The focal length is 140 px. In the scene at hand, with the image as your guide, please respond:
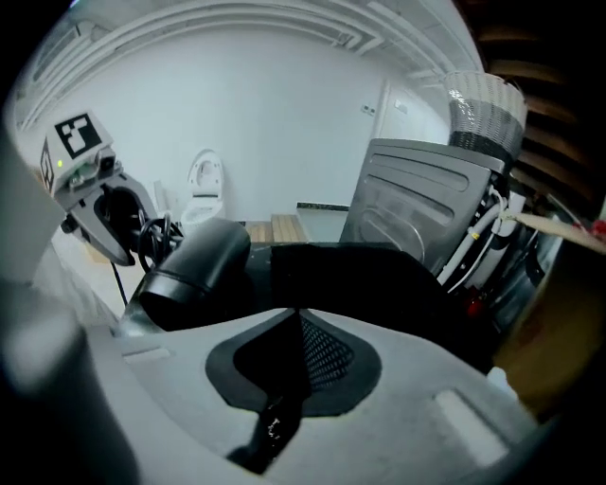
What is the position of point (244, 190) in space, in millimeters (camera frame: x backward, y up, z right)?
(-1716, 623, -694)

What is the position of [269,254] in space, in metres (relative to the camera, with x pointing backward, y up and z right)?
(-0.234, -0.024, -0.050)

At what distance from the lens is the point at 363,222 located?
0.624 metres

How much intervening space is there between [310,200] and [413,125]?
2139 mm

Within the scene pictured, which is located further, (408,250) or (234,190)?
(234,190)

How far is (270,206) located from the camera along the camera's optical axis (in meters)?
1.917

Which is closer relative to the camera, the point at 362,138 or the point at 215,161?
the point at 215,161

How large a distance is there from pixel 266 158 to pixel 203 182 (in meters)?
0.787

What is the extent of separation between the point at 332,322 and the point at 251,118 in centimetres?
191.3

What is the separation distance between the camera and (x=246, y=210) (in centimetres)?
187.2

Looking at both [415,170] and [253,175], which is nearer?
[415,170]

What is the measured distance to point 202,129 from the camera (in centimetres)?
118.7

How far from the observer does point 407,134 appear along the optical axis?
1.644m

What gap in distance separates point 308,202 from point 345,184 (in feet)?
1.996

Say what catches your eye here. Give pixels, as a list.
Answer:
- cloth bag (360, 276)
- hair dryer (194, 263)

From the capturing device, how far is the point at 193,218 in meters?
1.315

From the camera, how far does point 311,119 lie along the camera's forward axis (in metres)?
1.408

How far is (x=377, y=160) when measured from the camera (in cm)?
51.2
